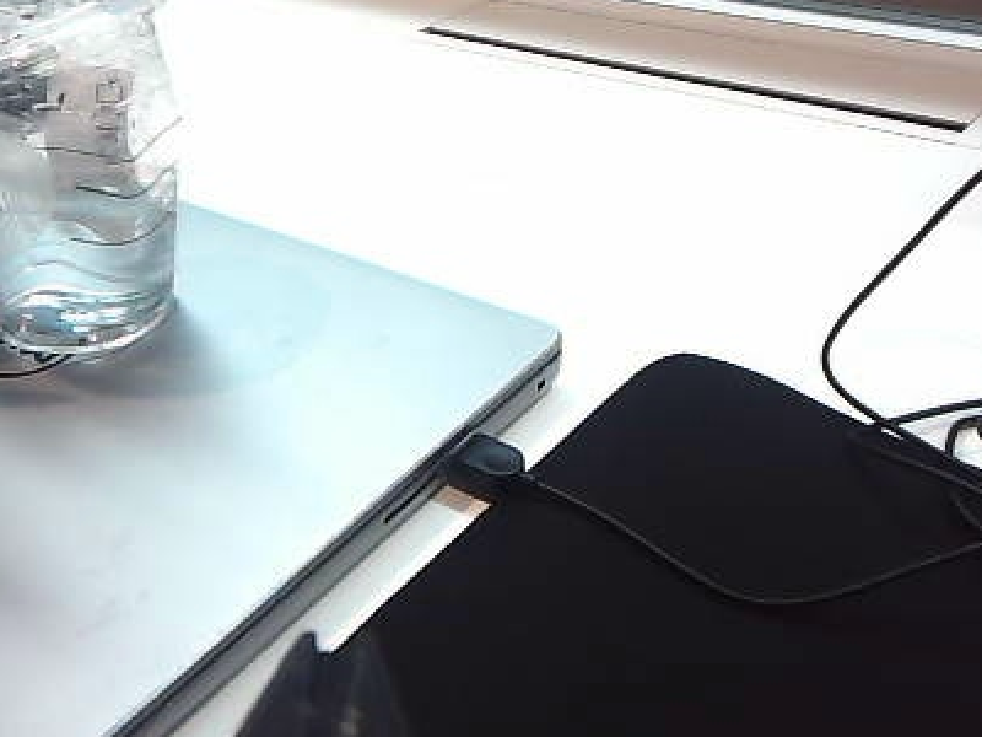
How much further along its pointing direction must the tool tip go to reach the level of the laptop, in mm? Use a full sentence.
The axial distance from the jaws to the laptop is 156 mm.
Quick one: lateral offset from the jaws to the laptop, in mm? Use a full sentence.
The horizontal offset in the image from the tool tip to the laptop is 110 mm left.
